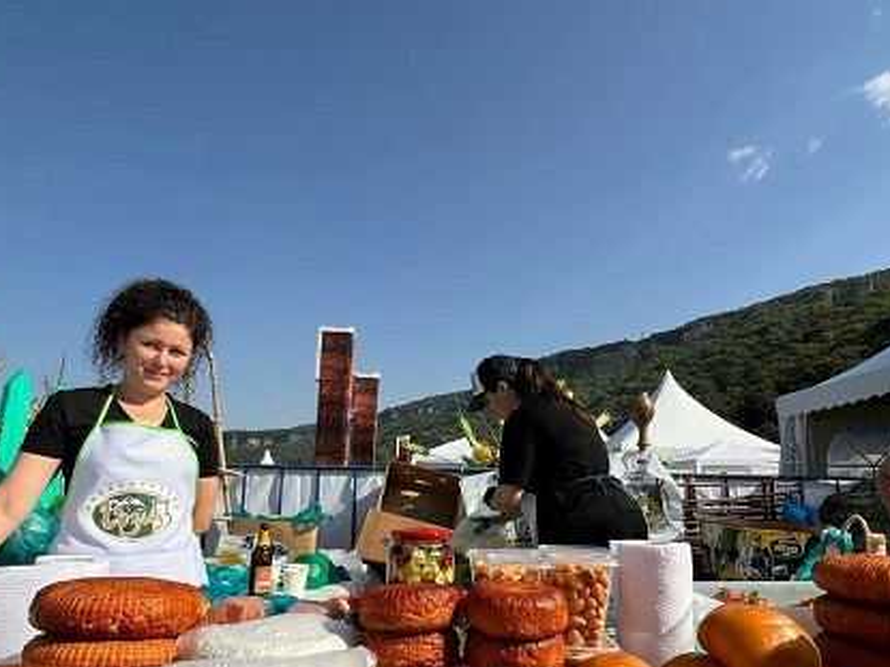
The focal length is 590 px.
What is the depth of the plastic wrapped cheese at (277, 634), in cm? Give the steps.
Opposite edges: (180, 639), (355, 633)
Real size ~ 30.1 cm
Size in pixels = sqrt((355 - 180)**2 + (639 - 633)**2) = 175 px
Depth = focal length * real size / size in pixels = 590 * 30.1 / 175 = 101.5 cm
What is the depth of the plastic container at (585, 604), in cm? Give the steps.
Opposite edges: (581, 547), (581, 648)
Real size ~ 24.0 cm
Size in pixels = 648 - 547 = 101 px
Depth = focal length * real size / size in pixels = 590 * 24.0 / 101 = 140.2 cm
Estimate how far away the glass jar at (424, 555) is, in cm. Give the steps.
Opposite edges: (387, 556), (454, 556)
Real size ~ 17.5 cm
Size in pixels = 454 - 387 = 67 px
Depth = focal length * real size / size in pixels = 590 * 17.5 / 67 = 154.1 cm
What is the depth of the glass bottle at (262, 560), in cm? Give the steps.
Opposite edges: (265, 524), (261, 596)
Real size ~ 30.5 cm
Size in pixels = sqrt((265 - 261)**2 + (596 - 524)**2) = 72 px
Depth = focal length * real size / size in pixels = 590 * 30.5 / 72 = 249.9 cm
